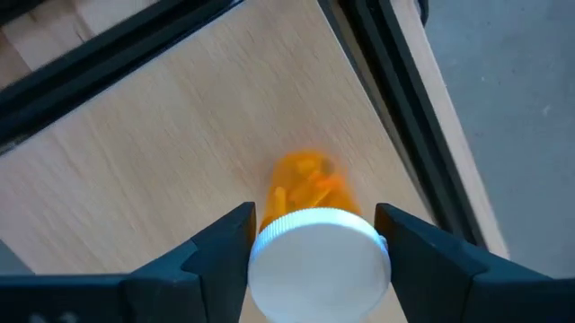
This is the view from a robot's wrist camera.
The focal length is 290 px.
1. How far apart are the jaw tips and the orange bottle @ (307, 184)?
1.4 in.
